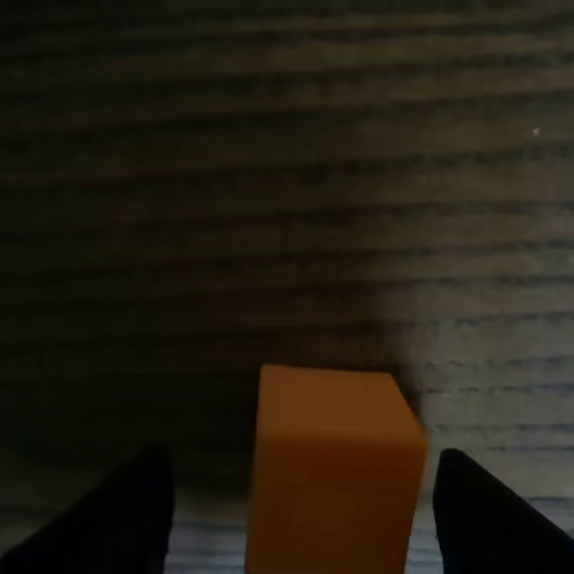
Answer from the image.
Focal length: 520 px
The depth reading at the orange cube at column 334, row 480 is eight centimetres.
